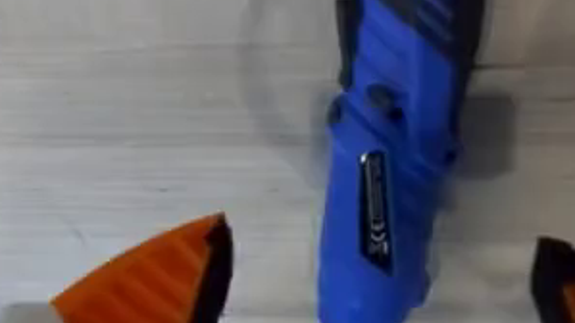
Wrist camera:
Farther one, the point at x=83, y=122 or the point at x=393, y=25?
The point at x=83, y=122
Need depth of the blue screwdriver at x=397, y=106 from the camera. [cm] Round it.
27 cm
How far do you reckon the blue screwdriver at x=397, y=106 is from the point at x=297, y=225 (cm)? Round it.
9 cm
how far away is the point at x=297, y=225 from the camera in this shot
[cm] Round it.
33 cm
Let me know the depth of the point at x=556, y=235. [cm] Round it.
31 cm
